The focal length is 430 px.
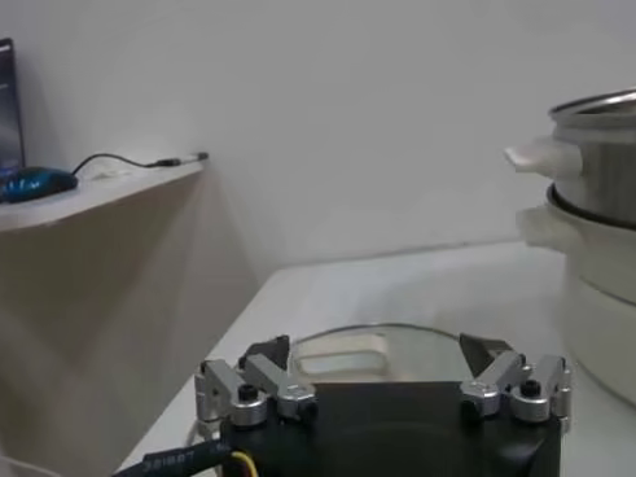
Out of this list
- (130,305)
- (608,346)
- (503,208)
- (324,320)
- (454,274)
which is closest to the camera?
(608,346)

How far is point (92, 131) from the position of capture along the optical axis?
78.0cm

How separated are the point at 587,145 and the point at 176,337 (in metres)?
0.802

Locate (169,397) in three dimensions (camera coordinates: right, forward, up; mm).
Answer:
(-315, 927, -337)

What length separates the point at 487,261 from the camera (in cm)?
61.2

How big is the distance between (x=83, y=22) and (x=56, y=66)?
9.3cm

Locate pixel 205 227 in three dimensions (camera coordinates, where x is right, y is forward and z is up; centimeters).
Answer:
(-20.1, 78.5, 2.0)

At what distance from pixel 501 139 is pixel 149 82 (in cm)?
57.8

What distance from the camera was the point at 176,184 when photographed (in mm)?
773

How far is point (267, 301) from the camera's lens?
641mm

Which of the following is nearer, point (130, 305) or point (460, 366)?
point (460, 366)

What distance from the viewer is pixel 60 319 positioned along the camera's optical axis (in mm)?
925

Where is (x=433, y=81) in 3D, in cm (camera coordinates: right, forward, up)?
(17.4, 62.7, 23.6)

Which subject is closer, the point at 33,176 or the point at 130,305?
the point at 33,176

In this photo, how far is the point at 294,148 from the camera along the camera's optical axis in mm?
706

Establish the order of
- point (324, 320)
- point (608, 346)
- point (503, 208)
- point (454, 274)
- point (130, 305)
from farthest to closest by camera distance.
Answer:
point (130, 305) → point (503, 208) → point (454, 274) → point (324, 320) → point (608, 346)

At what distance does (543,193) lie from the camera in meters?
0.638

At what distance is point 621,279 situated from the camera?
0.897 feet

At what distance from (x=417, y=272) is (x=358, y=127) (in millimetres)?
246

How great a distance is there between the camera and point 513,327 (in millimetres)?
437

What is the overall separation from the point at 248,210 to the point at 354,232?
0.624 feet

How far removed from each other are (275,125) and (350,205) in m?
0.179

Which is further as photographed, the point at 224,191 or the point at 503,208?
the point at 224,191
